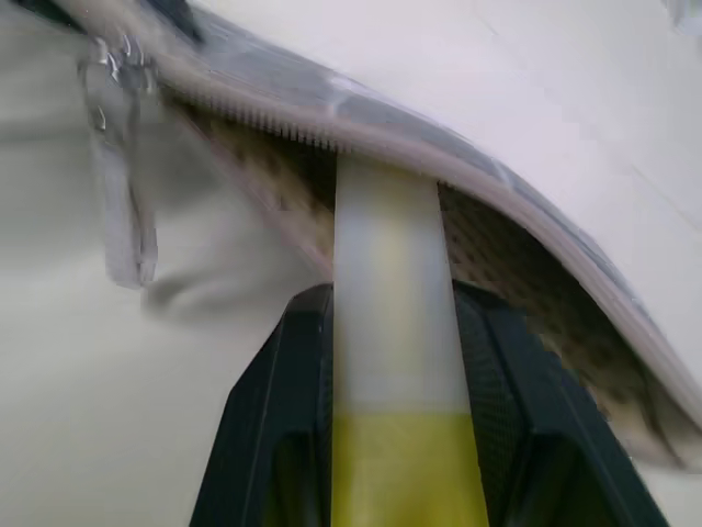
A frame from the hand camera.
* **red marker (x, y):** not in frame
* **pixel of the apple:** no apple in view
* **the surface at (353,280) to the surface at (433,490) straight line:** 4.0 cm
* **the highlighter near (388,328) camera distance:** 8.3 cm
